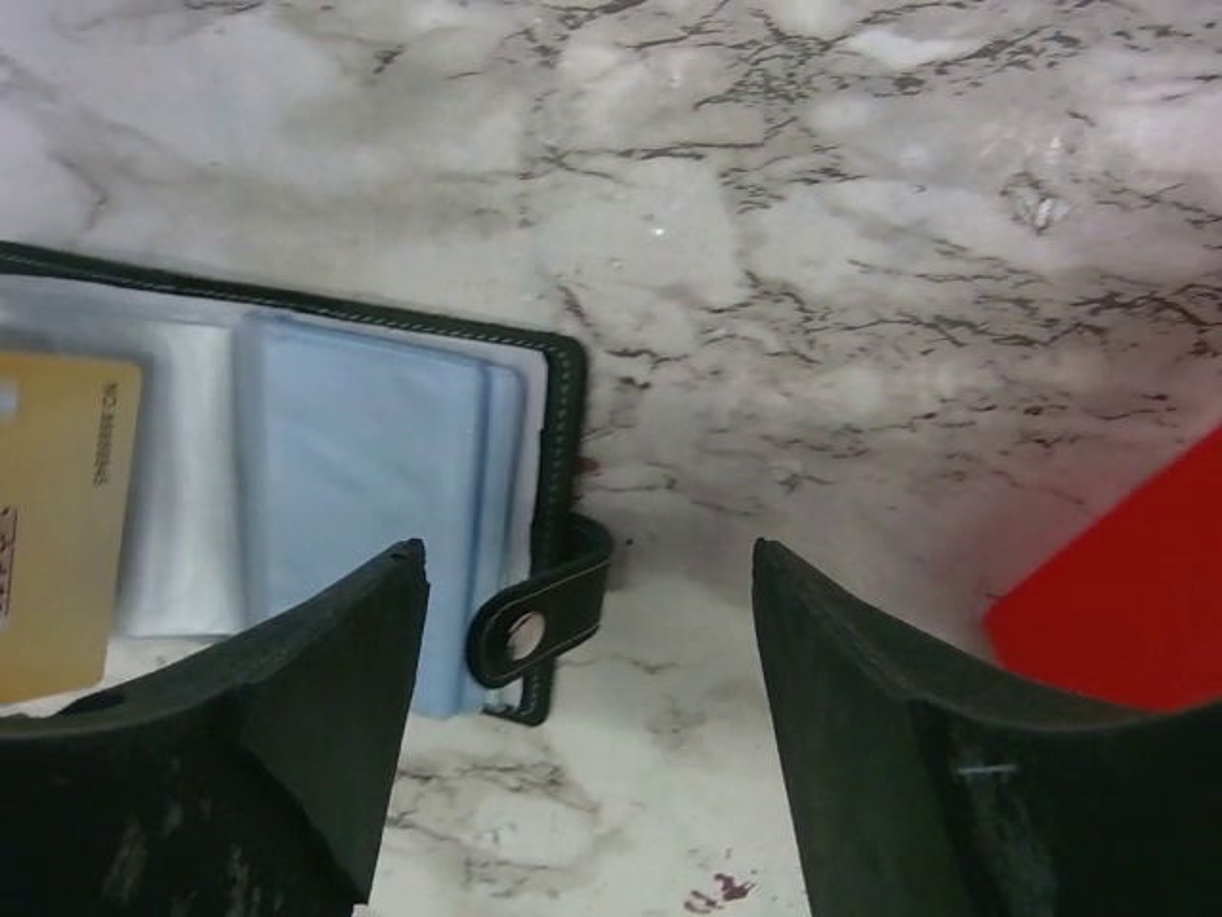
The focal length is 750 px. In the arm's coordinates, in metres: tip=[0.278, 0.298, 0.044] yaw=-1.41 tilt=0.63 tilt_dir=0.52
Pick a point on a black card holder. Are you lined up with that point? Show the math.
Black card holder: pixel (558, 602)
Going straight down, the gripper lands at: (622, 514)
Gap right in the image ≈ -0.007 m
Gap up in the image ≈ -0.010 m
Image right, in the arm's axes = (cos(yaw), sin(yaw)) = (cos(-1.41), sin(-1.41)) = (0.160, -0.987)
Image up, in the arm's axes = (-sin(yaw), cos(yaw)) = (0.987, 0.160)
Move = gap right × image right + gap up × image up = -0.007 × (0.160, -0.987) + (-0.010) × (0.987, 0.160) = (-0.011, 0.005) m
New position = tip + move = (0.278, 0.298) + (-0.011, 0.005) = (0.267, 0.303) m
Distance to move = √((-0.011)² + 0.005²) = 0.012 m
Lined up (within 0.02 m)? 0.012 < 0.02, so yes
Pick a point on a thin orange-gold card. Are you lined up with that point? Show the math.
Thin orange-gold card: pixel (65, 405)
Going straight down, the gripper lands at: (622, 514)
Gap right in the image ≈ -0.117 m
Gap up in the image ≈ 0.028 m
Image right, in the arm's axes = (cos(yaw), sin(yaw)) = (cos(-1.41), sin(-1.41)) = (0.160, -0.987)
Image up, in the arm's axes = (-sin(yaw), cos(yaw)) = (0.987, 0.160)
Move = gap right × image right + gap up × image up = -0.117 × (0.160, -0.987) + 0.028 × (0.987, 0.160) = (0.009, 0.120) m
New position = tip + move = (0.278, 0.298) + (0.009, 0.120) = (0.287, 0.418) m
Distance to move = √(0.009² + 0.120²) = 0.120 m
Lined up (within 0.02 m)? 0.120 ≥ 0.02, so no
